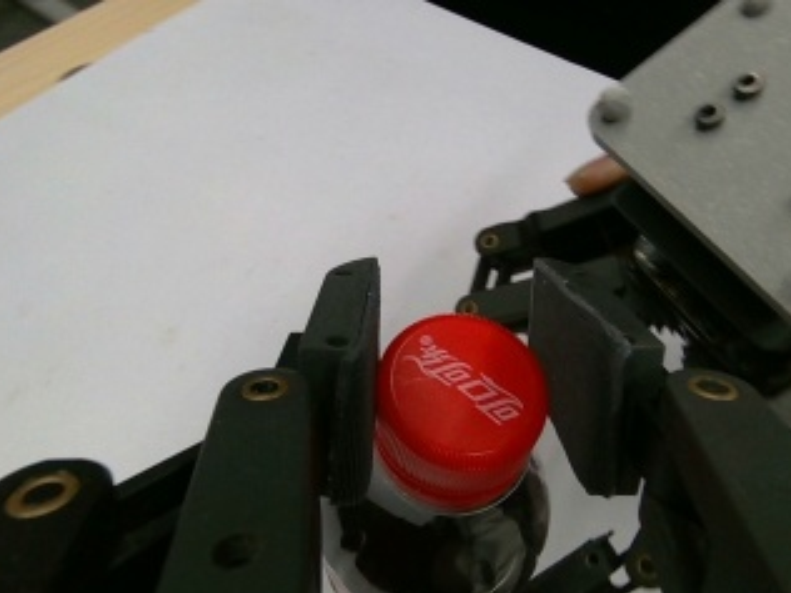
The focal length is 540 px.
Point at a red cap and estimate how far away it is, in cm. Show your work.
Location: (459, 376)
Endpoints: (380, 411), (545, 417)
Apparent span = sqrt((545 - 380)**2 + (417 - 411)**2) = 165 px
Real span ~ 2.6 cm
Distance from the camera = focal length * real span / apparent span = 540 * 2.6 / 165 = 8.5 cm
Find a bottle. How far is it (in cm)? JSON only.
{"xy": [441, 539], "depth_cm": 12.1}
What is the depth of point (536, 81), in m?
0.456
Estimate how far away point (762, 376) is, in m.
0.124
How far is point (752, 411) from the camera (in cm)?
6.7
